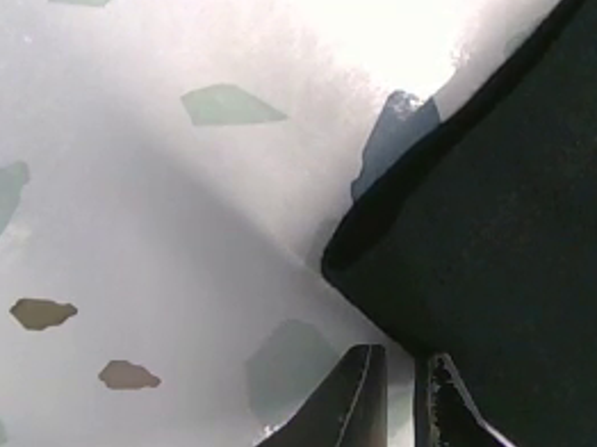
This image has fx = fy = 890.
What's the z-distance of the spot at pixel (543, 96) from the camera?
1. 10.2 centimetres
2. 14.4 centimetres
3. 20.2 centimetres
2.
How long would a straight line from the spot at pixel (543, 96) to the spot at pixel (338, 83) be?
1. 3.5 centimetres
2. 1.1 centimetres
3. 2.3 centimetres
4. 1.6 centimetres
1.
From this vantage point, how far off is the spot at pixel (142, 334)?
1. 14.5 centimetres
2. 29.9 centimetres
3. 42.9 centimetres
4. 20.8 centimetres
1.
